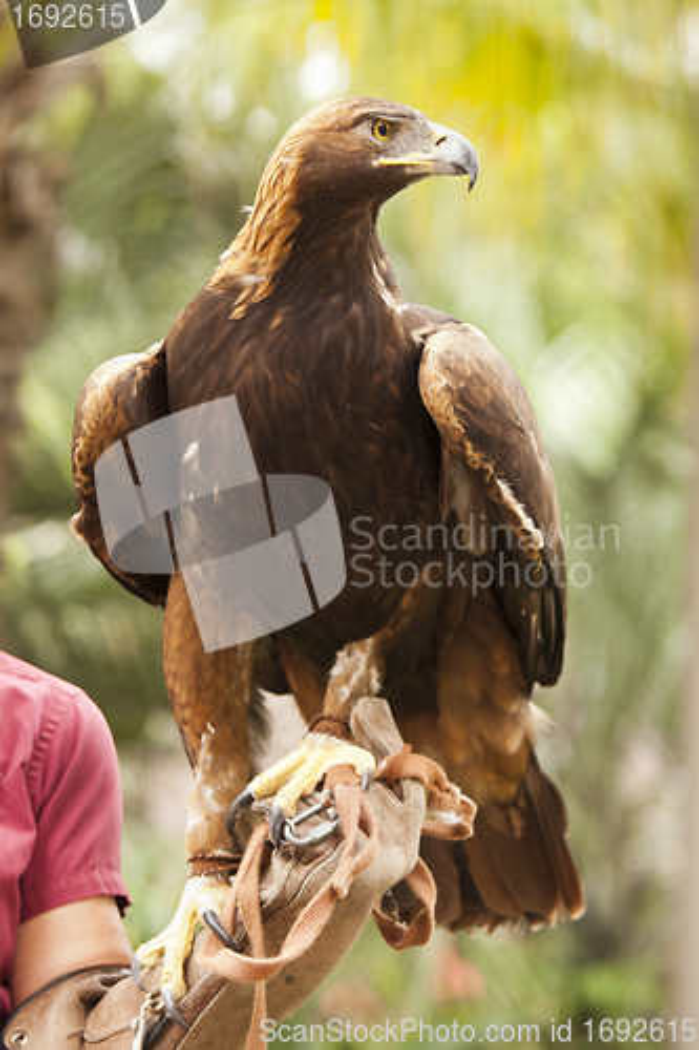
Prompt: Give me the width of the golden eagle, please. Measure in meters.
Response: 0.356m

Prompt: Distance of the golden eagle from the lens? Measure in meters.
Response: 1.105m

